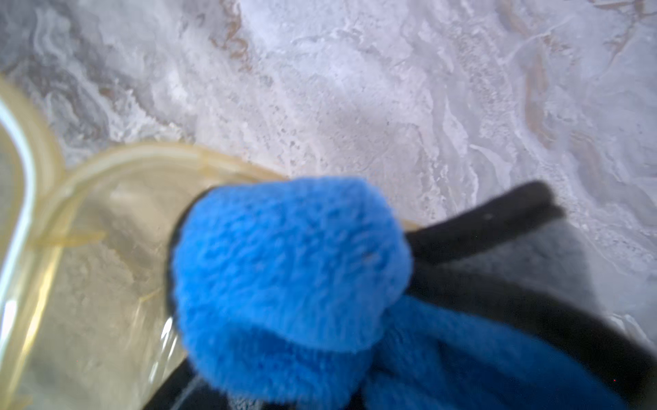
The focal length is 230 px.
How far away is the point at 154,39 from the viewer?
0.126m

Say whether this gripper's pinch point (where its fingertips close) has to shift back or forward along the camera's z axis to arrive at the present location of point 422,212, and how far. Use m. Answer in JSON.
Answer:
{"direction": "forward", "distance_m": 0.039}

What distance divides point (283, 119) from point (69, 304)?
0.142 meters

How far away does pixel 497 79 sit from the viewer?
0.142m

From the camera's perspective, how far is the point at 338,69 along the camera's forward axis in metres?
0.134

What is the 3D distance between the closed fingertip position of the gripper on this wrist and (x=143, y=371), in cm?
9.7

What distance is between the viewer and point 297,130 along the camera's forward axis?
130mm

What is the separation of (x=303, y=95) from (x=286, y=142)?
28 millimetres

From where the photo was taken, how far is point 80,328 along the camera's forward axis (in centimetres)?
11.7

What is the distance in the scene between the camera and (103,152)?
0.398ft

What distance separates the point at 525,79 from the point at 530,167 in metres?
0.052

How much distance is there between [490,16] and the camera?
0.143 metres

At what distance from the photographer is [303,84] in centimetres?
13.2

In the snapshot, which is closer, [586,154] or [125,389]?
[125,389]

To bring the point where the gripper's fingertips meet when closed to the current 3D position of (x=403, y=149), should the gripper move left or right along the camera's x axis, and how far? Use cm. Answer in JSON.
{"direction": "right", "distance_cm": 5.2}

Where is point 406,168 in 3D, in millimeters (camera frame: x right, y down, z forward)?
(54, -19, 135)

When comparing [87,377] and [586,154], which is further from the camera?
[586,154]

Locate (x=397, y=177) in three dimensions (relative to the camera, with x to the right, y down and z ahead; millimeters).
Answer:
(48, -13, 134)

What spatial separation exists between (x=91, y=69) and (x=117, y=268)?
0.329ft

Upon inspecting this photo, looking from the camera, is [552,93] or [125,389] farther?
[552,93]

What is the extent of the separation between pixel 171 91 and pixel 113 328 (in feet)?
0.394

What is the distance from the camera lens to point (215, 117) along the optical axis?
12.7 centimetres

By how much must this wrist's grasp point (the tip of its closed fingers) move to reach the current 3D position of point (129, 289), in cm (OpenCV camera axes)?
(-9.7, -0.8, 2.4)

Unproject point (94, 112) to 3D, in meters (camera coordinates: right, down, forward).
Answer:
(-0.117, -0.044, 0.122)

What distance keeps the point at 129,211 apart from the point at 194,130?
53 mm
